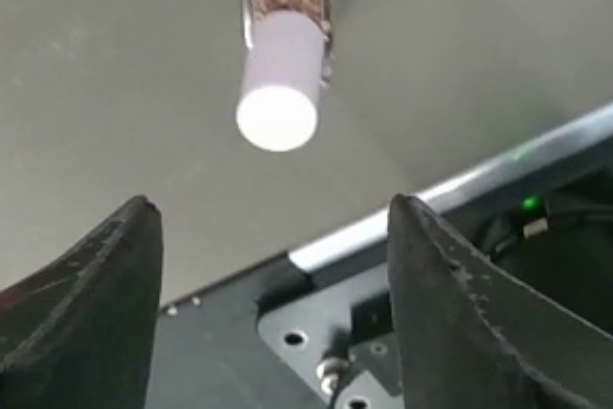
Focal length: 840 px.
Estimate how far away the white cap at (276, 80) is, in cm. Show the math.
Actual size ≈ 1.4 cm
Edge pixels: (245, 76), (319, 86)
Apparent size = √((319 − 245)² + (86 − 76)²) = 75 px
Distance from the camera = focal length × actual size / apparent size = 840 × 1.4 / 75 = 15.7 cm
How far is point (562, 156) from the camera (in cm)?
24.5
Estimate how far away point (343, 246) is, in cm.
26.8
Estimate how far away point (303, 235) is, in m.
0.267
